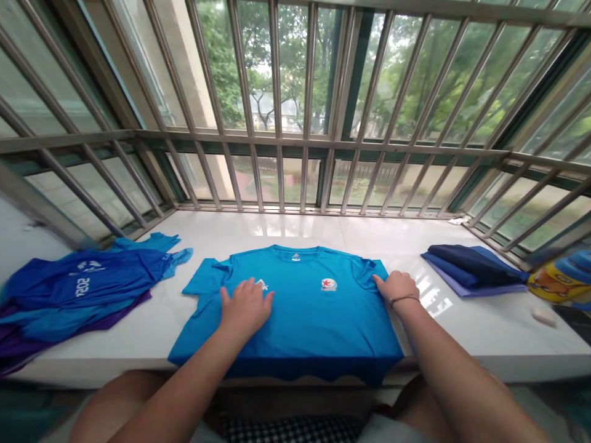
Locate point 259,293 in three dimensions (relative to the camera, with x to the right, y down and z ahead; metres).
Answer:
(-0.086, 0.232, 0.493)

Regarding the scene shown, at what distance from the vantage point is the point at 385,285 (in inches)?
19.91

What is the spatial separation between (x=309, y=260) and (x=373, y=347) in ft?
1.126

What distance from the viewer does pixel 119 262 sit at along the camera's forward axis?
63.9 centimetres

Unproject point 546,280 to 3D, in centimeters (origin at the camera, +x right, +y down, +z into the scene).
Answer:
(75.1, 23.6, 49.8)

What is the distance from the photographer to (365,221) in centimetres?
98.1

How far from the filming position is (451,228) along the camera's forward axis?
2.874ft

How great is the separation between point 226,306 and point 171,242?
444 millimetres

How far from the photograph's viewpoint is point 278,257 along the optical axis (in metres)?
0.694

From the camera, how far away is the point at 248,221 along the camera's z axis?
1.022 m

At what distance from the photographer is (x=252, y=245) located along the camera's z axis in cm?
110.5

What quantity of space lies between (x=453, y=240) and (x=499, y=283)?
33.7cm

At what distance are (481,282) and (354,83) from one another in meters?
0.936

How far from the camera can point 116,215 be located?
1.804m

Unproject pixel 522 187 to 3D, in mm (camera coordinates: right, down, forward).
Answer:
(859, -168, 622)

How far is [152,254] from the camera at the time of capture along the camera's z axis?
2.263 ft
